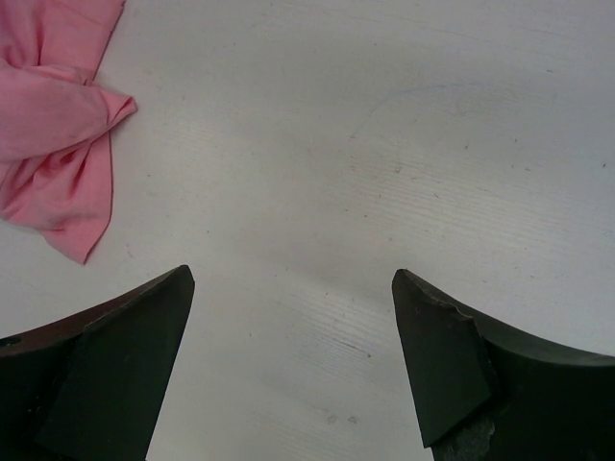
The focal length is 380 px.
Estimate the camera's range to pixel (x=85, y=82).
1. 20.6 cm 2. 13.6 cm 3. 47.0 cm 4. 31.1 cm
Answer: 4. 31.1 cm
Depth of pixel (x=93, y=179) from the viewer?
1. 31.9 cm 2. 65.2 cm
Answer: 1. 31.9 cm
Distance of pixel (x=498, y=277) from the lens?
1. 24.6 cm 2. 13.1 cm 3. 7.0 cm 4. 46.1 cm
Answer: 1. 24.6 cm
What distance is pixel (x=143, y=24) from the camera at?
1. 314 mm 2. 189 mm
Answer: 1. 314 mm
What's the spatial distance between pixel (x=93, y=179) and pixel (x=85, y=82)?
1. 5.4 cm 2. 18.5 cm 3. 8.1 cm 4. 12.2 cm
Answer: 3. 8.1 cm
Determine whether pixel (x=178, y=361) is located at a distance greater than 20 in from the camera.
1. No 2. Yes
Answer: 1. No
